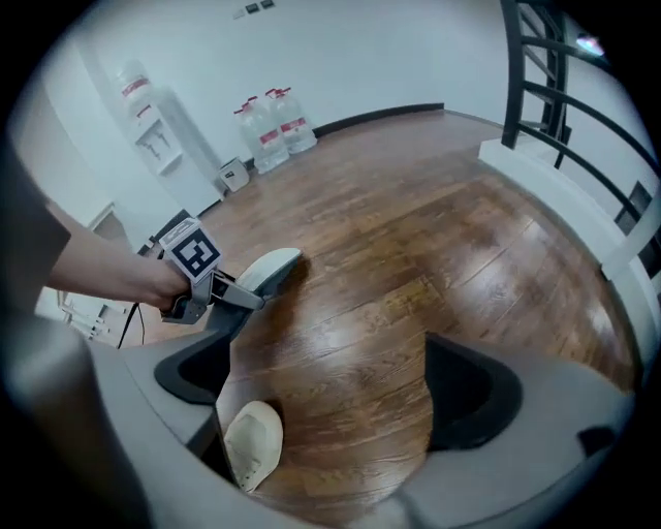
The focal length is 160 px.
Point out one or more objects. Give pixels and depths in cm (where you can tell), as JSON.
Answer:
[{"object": "slipper", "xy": [262, 272], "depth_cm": 34.0}, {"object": "dispenser", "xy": [144, 113]}]

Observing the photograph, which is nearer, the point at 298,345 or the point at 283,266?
the point at 298,345

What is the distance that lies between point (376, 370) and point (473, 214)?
429mm

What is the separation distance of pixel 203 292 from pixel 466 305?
0.424 m

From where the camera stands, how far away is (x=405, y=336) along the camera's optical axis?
0.216 metres

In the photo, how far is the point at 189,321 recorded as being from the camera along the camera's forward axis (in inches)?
7.80

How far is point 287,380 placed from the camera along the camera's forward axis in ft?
0.757

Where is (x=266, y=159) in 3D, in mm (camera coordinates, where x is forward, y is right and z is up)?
(1042, -496, 793)

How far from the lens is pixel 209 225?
825 millimetres

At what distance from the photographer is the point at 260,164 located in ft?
3.429

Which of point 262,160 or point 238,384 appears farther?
point 262,160

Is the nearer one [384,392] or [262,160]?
[384,392]

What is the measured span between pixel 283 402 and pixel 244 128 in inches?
57.76

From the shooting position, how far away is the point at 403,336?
0.218m

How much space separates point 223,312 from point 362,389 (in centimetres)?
26.8

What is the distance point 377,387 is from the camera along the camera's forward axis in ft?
0.603

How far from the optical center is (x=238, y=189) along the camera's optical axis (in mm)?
1031

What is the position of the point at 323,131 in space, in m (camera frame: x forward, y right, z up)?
(1.294, -0.069, 1.294)
